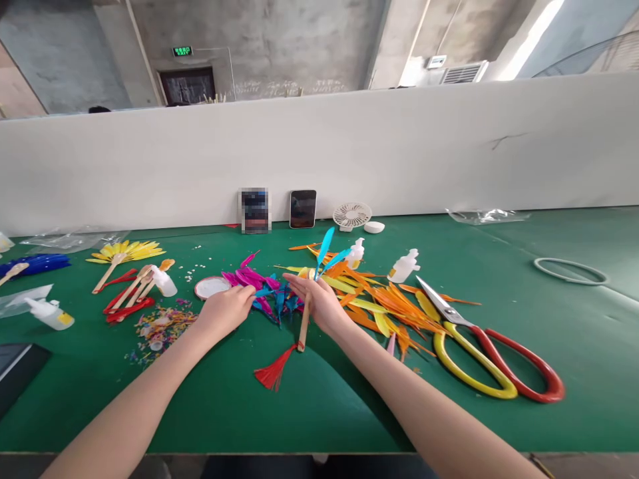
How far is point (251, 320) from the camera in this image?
345mm

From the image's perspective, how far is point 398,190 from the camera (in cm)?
81.5

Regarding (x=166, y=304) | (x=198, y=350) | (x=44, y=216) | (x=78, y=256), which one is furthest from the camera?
(x=44, y=216)

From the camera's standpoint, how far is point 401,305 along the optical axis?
43.2cm

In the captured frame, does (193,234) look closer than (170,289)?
No

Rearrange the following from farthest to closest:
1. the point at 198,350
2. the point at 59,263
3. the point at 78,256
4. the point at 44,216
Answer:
the point at 44,216
the point at 78,256
the point at 59,263
the point at 198,350

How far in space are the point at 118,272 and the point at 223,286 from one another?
0.277 meters

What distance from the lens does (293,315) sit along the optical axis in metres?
0.368

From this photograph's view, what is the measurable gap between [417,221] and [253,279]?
58.2cm

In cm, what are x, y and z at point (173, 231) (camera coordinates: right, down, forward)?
(-46.0, -3.8, 59.3)

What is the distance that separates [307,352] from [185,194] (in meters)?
0.611

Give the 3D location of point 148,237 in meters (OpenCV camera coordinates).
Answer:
(-0.518, -0.010, 0.543)

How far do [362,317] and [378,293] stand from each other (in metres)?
0.073

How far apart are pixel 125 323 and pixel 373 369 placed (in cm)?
38.5

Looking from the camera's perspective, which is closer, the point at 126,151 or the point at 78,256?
the point at 78,256

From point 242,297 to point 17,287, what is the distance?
569mm

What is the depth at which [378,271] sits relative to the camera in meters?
0.525

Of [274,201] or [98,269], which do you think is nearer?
[98,269]

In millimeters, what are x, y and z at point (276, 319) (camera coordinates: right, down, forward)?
(-69, 178, 357)

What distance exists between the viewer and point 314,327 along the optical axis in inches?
14.19

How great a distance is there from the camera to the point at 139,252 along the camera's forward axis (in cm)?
46.2

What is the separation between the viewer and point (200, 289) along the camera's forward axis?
1.263ft

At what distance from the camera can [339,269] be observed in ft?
1.624
